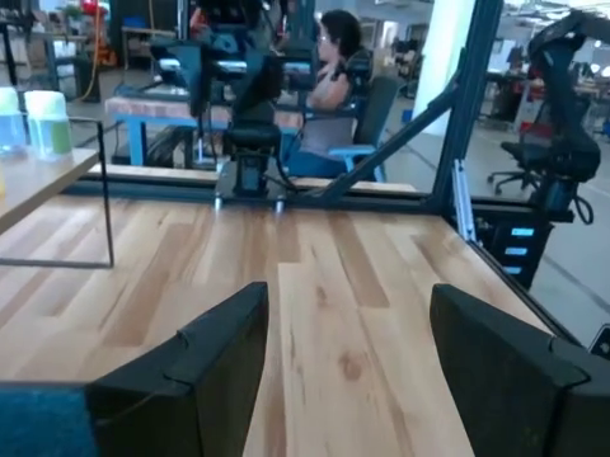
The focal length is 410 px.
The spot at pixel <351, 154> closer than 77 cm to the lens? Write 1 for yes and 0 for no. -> 0
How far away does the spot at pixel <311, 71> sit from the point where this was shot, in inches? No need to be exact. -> 20 in.
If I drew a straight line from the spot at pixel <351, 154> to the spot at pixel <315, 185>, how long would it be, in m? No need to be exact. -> 0.97 m.
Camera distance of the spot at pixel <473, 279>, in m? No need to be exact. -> 0.58 m.
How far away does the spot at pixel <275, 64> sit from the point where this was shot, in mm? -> 497 mm.
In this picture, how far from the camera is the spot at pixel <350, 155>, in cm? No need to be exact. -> 174 cm.
